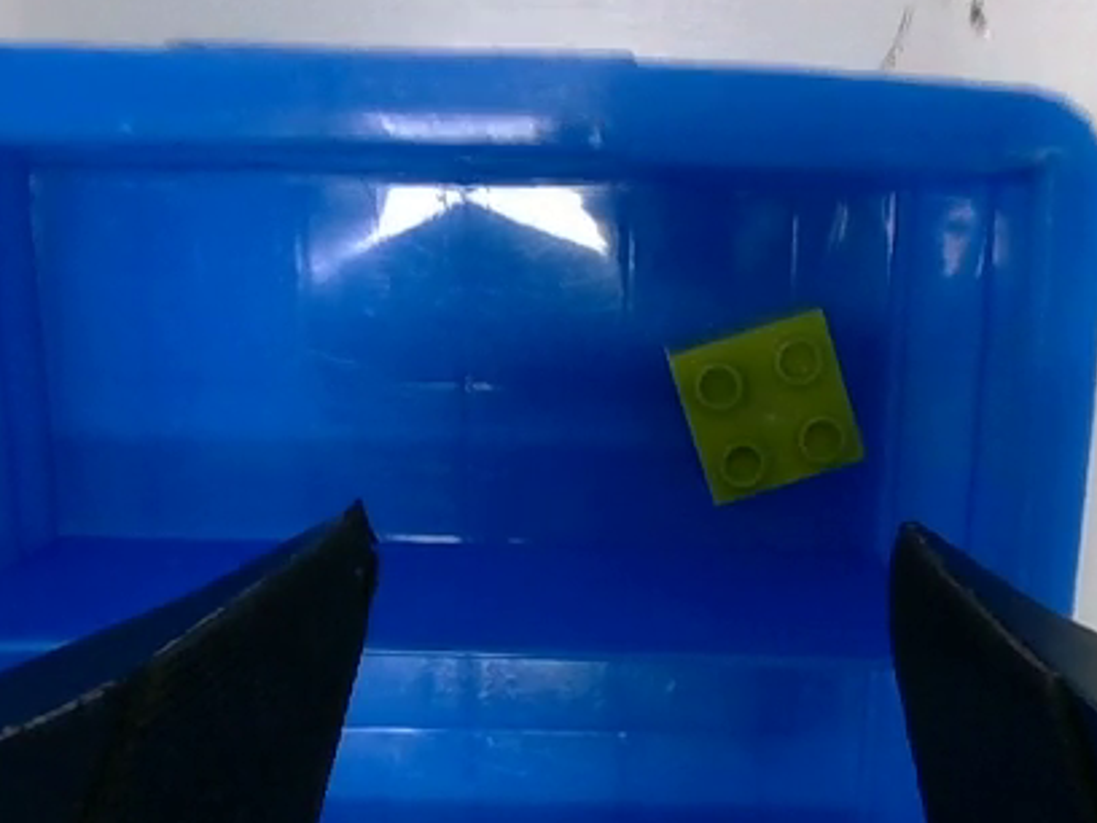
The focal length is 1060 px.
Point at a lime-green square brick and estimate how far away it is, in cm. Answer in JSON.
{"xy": [767, 404], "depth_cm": 20.7}
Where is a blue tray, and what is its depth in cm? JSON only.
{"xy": [993, 135], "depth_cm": 13.9}
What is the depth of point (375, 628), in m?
0.19
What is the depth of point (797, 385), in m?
0.21
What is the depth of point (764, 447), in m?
0.21
